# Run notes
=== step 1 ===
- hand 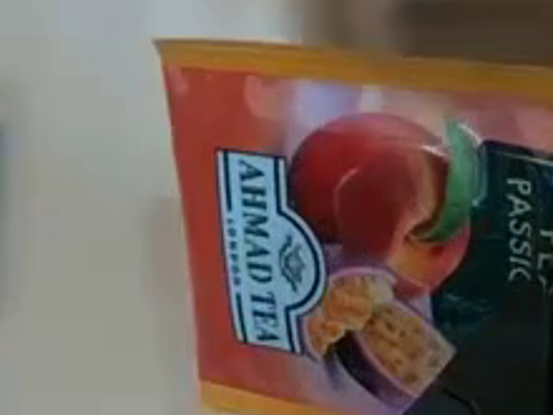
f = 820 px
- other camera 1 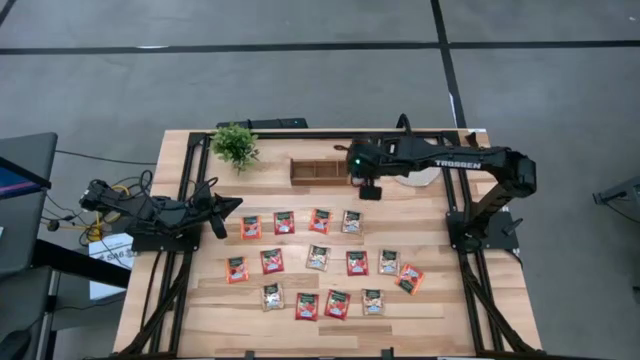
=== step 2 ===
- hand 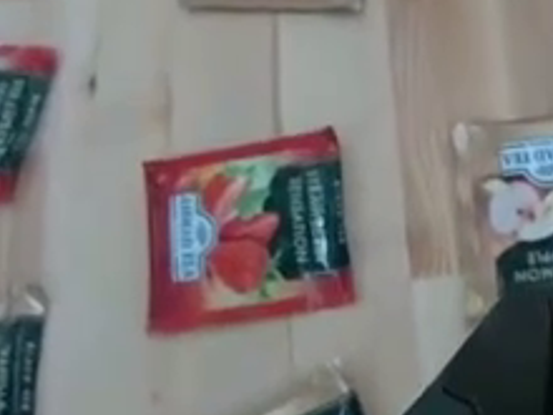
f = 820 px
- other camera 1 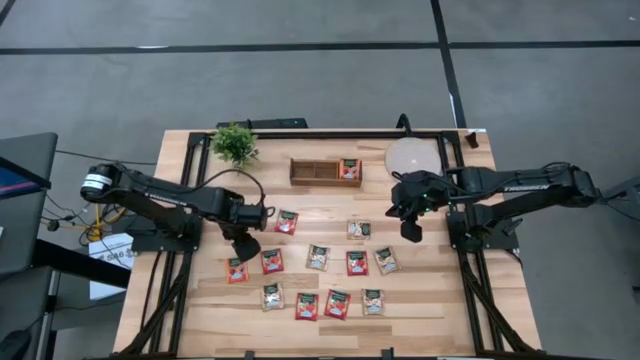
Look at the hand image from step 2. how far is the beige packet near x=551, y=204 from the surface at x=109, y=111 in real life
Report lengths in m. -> about 0.177 m
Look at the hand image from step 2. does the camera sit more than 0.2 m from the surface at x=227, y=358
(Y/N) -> Y
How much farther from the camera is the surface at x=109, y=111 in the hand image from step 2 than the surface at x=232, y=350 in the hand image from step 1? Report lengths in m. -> 0.207 m
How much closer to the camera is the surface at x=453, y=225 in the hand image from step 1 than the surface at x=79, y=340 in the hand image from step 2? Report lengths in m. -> 0.209 m
